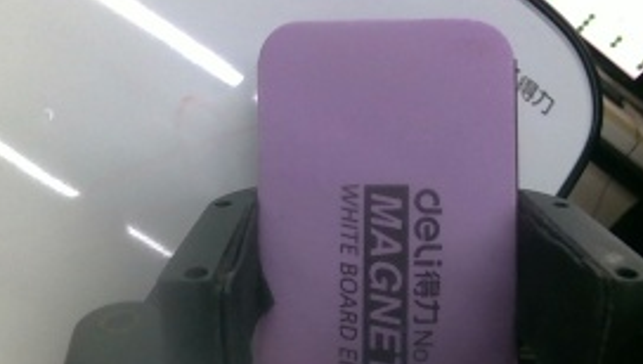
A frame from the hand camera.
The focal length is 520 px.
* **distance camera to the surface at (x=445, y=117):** 0.09 m
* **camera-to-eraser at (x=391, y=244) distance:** 0.09 m
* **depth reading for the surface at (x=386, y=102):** 0.09 m
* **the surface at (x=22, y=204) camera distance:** 0.12 m
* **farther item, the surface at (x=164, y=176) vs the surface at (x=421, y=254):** the surface at (x=164, y=176)
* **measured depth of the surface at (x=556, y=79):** 0.14 m
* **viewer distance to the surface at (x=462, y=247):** 0.09 m
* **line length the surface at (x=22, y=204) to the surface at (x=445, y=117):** 0.10 m
